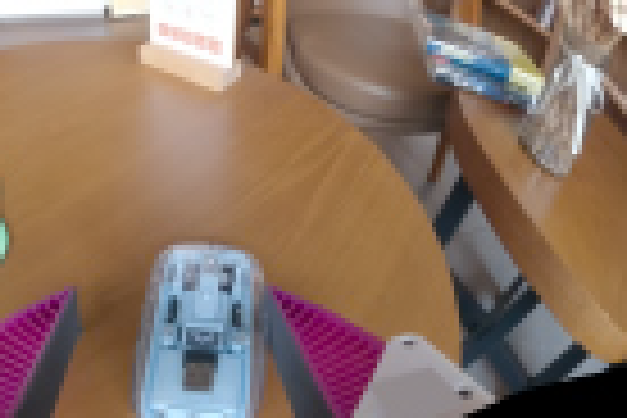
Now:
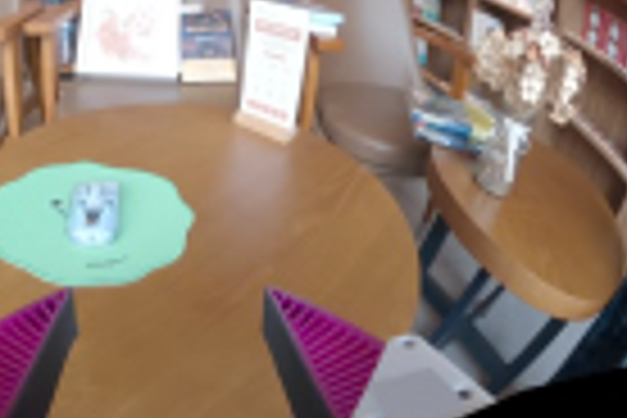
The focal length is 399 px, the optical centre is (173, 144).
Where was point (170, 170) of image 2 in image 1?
[2, 152]
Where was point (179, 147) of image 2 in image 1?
[35, 109]
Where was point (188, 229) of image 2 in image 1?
out of view
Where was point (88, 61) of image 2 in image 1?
out of view
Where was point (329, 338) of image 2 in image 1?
on the gripper
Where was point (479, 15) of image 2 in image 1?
out of view
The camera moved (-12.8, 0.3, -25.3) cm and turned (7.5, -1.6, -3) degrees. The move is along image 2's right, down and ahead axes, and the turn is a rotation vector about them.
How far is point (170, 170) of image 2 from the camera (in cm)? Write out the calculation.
In image 1: (2, 152)
Lens distortion: too large to triangulate
Depth ~ 56.3 cm
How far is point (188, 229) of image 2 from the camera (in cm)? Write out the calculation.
In image 1: out of view, so can't triangulate
Depth ~ 45.7 cm
